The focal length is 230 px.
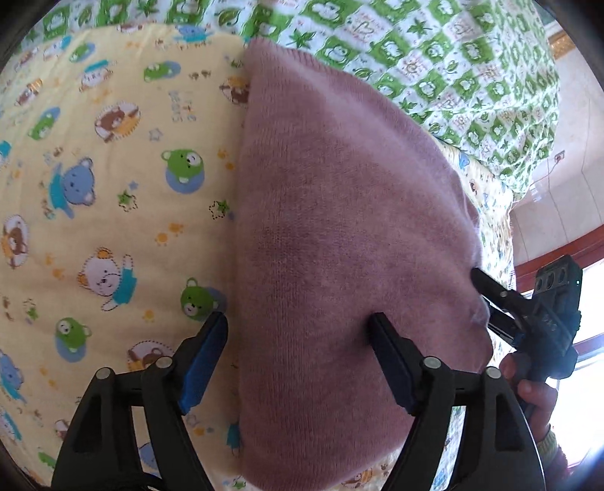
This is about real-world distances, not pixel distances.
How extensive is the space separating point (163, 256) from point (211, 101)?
0.103m

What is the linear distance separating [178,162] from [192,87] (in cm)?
6.1

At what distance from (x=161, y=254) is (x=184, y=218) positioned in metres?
0.023

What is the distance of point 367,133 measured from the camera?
0.423 feet

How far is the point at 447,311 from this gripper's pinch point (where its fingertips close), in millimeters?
110

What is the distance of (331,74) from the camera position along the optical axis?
0.139 meters

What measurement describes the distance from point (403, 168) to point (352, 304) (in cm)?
9.8

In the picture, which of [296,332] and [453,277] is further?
[453,277]

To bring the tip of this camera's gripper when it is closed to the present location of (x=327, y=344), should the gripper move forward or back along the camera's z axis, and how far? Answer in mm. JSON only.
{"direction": "back", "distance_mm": 33}

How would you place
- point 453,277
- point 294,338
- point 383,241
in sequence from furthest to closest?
point 453,277, point 383,241, point 294,338

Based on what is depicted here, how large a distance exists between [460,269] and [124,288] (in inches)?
8.88

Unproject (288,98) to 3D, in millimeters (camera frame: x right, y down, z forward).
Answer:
(-5, -87, 109)

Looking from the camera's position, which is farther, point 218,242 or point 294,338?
point 218,242

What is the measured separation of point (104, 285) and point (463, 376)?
164mm

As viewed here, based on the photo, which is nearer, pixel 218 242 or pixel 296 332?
pixel 296 332

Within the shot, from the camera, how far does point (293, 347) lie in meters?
0.094

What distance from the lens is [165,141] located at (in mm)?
104

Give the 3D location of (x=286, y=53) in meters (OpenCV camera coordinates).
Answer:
(-0.008, -0.152, 0.128)

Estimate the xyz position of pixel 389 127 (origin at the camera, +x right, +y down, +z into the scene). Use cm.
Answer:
(7.1, -9.7, 15.0)

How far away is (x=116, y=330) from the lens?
8.7 centimetres

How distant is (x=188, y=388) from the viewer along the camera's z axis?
0.064 metres

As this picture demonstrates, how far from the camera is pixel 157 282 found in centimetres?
10.4

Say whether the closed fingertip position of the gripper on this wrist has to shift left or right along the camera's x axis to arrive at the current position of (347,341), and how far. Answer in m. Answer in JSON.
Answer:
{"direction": "right", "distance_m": 0.024}

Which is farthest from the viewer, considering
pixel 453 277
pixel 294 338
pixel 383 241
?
pixel 453 277

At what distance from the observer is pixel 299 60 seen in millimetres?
132

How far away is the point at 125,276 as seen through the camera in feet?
0.308

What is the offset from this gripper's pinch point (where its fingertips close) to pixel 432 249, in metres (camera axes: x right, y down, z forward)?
(0.091, -0.038, 0.007)
